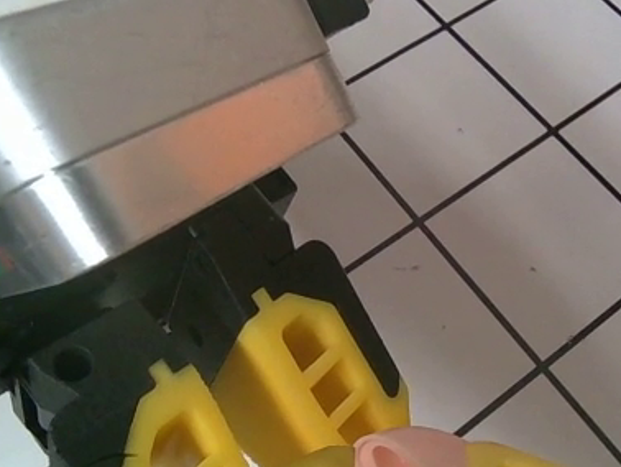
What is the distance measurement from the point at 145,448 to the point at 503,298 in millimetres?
248

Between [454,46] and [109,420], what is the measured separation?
345 mm

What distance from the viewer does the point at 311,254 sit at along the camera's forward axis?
5.40 inches

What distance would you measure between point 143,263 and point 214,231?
1.4cm

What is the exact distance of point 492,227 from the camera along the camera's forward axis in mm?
343

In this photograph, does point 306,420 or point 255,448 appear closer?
point 306,420

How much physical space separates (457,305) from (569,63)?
17.6 centimetres

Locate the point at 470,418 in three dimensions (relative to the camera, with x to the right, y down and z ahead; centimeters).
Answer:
(7.6, 8.8, 30.1)

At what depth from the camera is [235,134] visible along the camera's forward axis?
7.0cm

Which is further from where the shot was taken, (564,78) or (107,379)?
(564,78)

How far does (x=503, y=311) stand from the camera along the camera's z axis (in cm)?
32.2

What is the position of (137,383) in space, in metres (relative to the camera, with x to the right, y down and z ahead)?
(-0.029, 0.026, 0.115)

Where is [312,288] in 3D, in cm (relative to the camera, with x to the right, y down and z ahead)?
(0.1, 1.1, 13.5)

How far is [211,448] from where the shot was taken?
0.12 m

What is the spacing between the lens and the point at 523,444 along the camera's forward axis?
29.3 centimetres

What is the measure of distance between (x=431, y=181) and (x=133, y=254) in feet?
0.84

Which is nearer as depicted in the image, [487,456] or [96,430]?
[487,456]

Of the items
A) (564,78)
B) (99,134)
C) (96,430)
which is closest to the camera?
(99,134)

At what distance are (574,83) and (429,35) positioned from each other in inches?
3.74

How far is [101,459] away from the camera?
0.11 m

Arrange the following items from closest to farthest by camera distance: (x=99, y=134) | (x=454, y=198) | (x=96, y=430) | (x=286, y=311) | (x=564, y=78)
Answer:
(x=99, y=134) → (x=96, y=430) → (x=286, y=311) → (x=454, y=198) → (x=564, y=78)

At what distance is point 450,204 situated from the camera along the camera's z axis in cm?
35.1

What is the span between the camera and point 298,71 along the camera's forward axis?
0.247 feet
